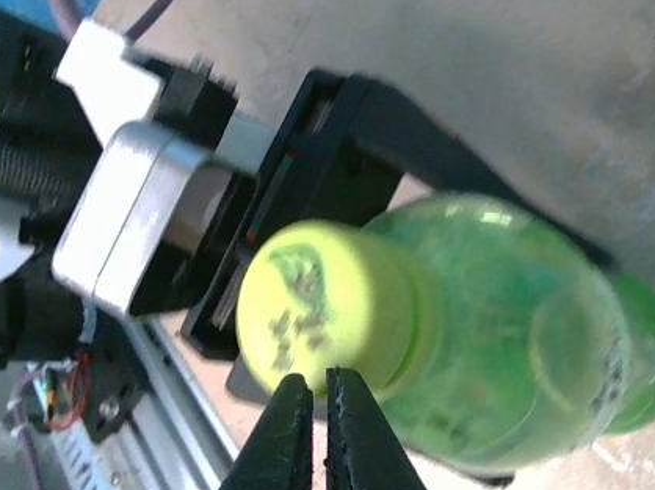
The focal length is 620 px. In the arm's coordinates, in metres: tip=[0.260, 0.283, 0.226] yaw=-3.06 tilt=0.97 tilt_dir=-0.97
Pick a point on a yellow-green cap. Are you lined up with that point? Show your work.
Yellow-green cap: at (332, 295)
Going straight down, the gripper lands at: (403, 400)
Error right in the image ~ 0.003 m
Error up in the image ~ 0.017 m
Image right, in the arm's axes = (cos(yaw), sin(yaw)) = (cos(-3.06), sin(-3.06)) = (-0.997, -0.082)
Image up, in the arm's axes = (-sin(yaw), cos(yaw)) = (0.082, -0.997)
Move = error right * image right + error up * image up = 0.003 * (-0.997, -0.082) + 0.017 * (0.082, -0.997) = (-0.002, -0.017) m
New position = tip + move = (0.260, 0.283) + (-0.002, -0.017) = (0.258, 0.266) m
Length of the move = sqrt((-0.002)**2 + (-0.017)**2) = 0.017 m
Lined up (within 0.02 m)? 0.017 < 0.02, so yes
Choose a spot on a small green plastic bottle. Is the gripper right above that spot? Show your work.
Small green plastic bottle: at (500, 353)
Going straight down, the gripper lands at: (403, 400)
Error right in the image ~ 0.016 m
Error up in the image ~ 0.009 m
Image right, in the arm's axes = (cos(yaw), sin(yaw)) = (cos(-3.06), sin(-3.06)) = (-0.997, -0.082)
Image up, in the arm's axes = (-sin(yaw), cos(yaw)) = (0.082, -0.997)
Move = error right * image right + error up * image up = 0.016 * (-0.997, -0.082) + 0.009 * (0.082, -0.997) = (-0.015, -0.010) m
New position = tip + move = (0.260, 0.283) + (-0.015, -0.010) = (0.245, 0.273) m
Length of the move = sqrt((-0.015)**2 + (-0.010)**2) = 0.018 m
Lined up (within 0.02 m)? 0.018 < 0.02, so yes
